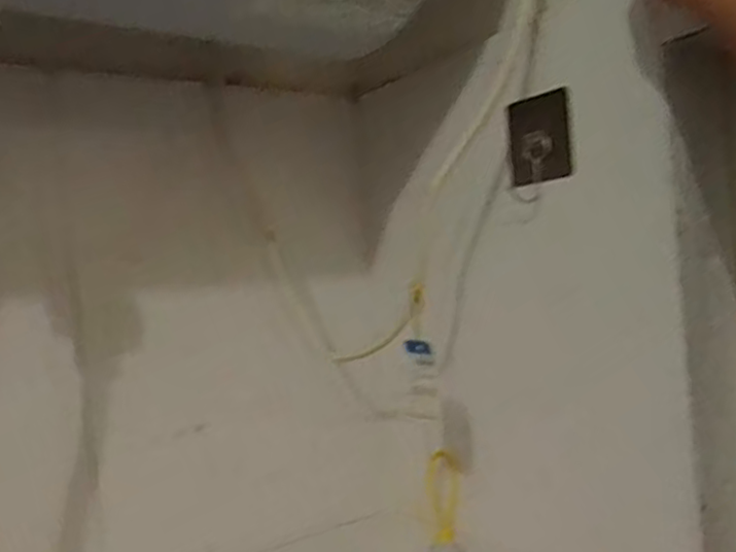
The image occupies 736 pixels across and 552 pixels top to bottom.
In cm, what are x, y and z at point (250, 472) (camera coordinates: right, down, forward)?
(-11.6, 19.5, 73.0)

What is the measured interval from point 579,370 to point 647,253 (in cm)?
11.6

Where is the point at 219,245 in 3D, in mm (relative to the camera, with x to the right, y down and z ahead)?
(-139, -28, 705)

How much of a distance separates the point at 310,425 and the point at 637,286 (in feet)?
1.261

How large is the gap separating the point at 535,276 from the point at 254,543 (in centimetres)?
39.8

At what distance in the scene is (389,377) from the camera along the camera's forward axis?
0.791 metres

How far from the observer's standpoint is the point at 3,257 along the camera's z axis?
0.594 m

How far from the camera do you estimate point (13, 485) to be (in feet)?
1.974

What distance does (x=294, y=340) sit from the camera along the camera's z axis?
2.453ft

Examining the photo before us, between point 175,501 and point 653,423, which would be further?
point 175,501

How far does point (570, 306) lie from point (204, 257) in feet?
1.107

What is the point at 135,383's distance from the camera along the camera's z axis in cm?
65.3

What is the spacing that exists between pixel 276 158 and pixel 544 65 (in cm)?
29.4

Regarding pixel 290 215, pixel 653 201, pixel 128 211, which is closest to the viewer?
pixel 653 201

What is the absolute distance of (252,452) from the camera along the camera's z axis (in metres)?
0.729

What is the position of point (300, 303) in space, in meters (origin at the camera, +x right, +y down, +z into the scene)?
(-0.069, 0.028, 0.754)

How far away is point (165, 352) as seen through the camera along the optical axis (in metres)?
0.667

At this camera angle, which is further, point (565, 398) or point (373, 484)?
point (373, 484)

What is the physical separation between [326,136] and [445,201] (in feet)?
0.571

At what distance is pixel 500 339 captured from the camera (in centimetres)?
63.5

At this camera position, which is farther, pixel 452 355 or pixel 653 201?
pixel 452 355

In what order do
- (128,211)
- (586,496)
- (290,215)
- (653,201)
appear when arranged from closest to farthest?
1. (653,201)
2. (586,496)
3. (128,211)
4. (290,215)

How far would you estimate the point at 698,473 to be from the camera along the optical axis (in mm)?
495
